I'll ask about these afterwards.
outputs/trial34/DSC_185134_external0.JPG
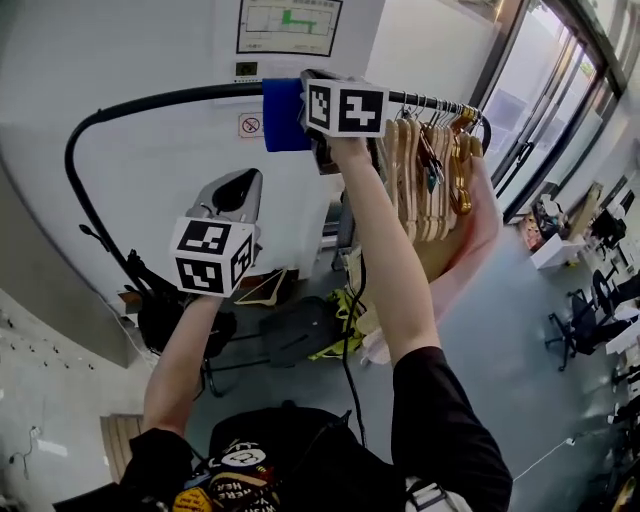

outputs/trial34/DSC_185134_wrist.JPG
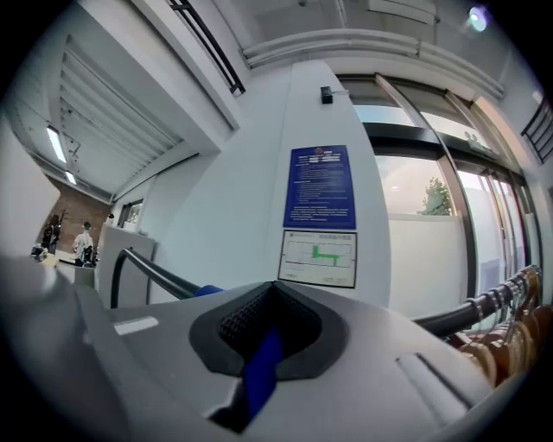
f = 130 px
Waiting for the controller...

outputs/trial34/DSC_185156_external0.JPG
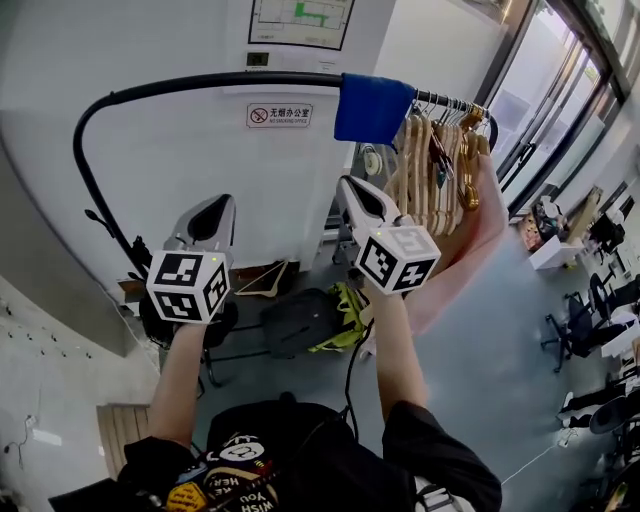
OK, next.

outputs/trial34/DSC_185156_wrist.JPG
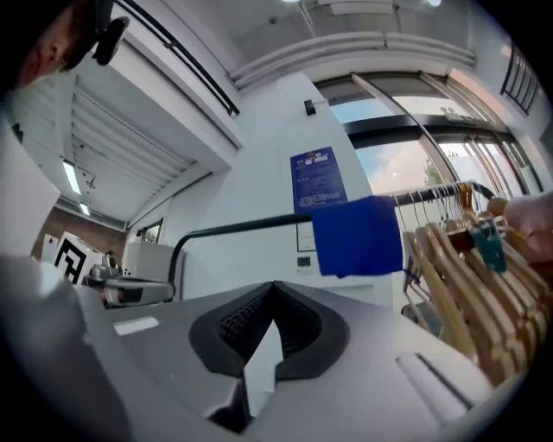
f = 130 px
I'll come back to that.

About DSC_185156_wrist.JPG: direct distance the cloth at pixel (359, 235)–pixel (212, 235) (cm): 37.3
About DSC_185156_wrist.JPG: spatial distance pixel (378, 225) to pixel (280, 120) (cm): 140.9
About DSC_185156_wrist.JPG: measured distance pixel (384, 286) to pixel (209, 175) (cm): 175.3
